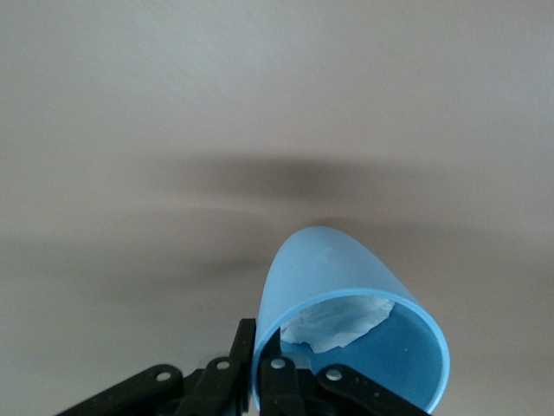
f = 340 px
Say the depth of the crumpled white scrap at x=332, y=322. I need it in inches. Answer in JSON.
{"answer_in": 7.4}
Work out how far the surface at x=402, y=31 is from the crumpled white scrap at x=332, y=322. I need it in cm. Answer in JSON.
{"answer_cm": 20.3}
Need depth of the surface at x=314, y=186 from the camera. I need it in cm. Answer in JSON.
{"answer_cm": 26.7}
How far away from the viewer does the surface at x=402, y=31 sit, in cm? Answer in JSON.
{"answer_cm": 23.4}
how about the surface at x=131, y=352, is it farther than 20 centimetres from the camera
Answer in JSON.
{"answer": true}
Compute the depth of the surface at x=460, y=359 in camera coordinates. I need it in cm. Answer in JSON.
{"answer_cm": 33.6}
